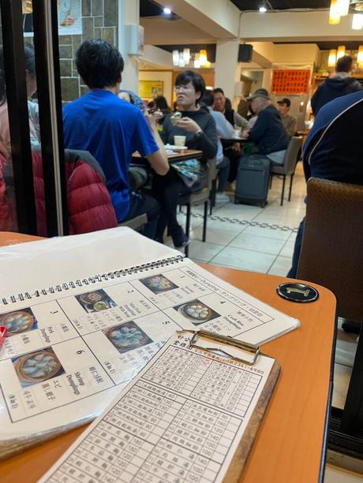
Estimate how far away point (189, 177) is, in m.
2.627
